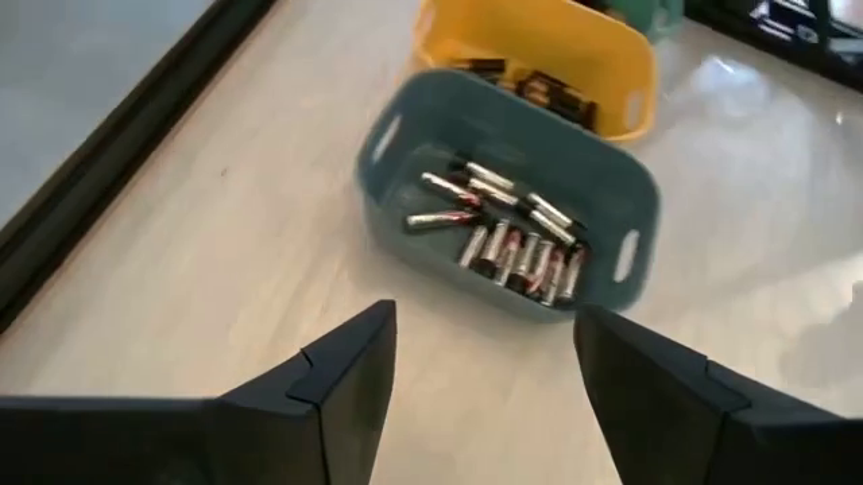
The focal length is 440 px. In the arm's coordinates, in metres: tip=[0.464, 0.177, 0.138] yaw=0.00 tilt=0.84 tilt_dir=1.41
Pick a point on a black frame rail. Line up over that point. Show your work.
Black frame rail: at (51, 221)
Where the gripper would land: (409, 400)
Gap right in the image ≈ -0.186 m
Gap up in the image ≈ 0.077 m
Image right, in the arm's axes = (cos(yaw), sin(yaw)) = (cos(0.00), sin(0.00)) = (1.000, 0.000)
Image up, in the arm's axes = (-sin(yaw), cos(yaw)) = (0.000, 1.000)
Move = gap right × image right + gap up × image up = -0.186 × (1.000, 0.000) + 0.077 × (0.000, 1.000) = (-0.186, 0.077) m
Goal = tip + move = (0.464, 0.177) + (-0.186, 0.077) = (0.278, 0.254) m
Distance to move = √((-0.186)² + 0.077²) = 0.201 m
Lined up before moving (within 0.02 m)? 0.201 ≥ 0.02, so no
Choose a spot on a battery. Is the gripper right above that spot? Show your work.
Battery: at (480, 231)
Where the gripper would land: (409, 400)
Gap right in the image ≈ 0.038 m
Gap up in the image ≈ 0.097 m
Image right, in the arm's axes = (cos(yaw), sin(yaw)) = (cos(0.00), sin(0.00)) = (1.000, 0.000)
Image up, in the arm's axes = (-sin(yaw), cos(yaw)) = (0.000, 1.000)
Move = gap right × image right + gap up × image up = 0.038 × (1.000, 0.000) + 0.097 × (0.000, 1.000) = (0.038, 0.097) m
Goal = tip + move = (0.464, 0.177) + (0.038, 0.097) = (0.502, 0.274) m
Distance to move = √(0.038² + 0.097²) = 0.104 m
Lined up (within 0.02 m)? 0.104 ≥ 0.02, so no
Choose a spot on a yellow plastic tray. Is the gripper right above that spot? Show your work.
Yellow plastic tray: at (556, 38)
Where the gripper would land: (409, 400)
Gap right in the image ≈ 0.093 m
Gap up in the image ≈ 0.245 m
Image right, in the arm's axes = (cos(yaw), sin(yaw)) = (cos(0.00), sin(0.00)) = (1.000, 0.000)
Image up, in the arm's axes = (-sin(yaw), cos(yaw)) = (0.000, 1.000)
Move = gap right × image right + gap up × image up = 0.093 × (1.000, 0.000) + 0.245 × (0.000, 1.000) = (0.093, 0.245) m
Goal = tip + move = (0.464, 0.177) + (0.093, 0.245) = (0.557, 0.422) m
Distance to move = √(0.093² + 0.245²) = 0.262 m
Lined up (within 0.02 m)? 0.262 ≥ 0.02, so no
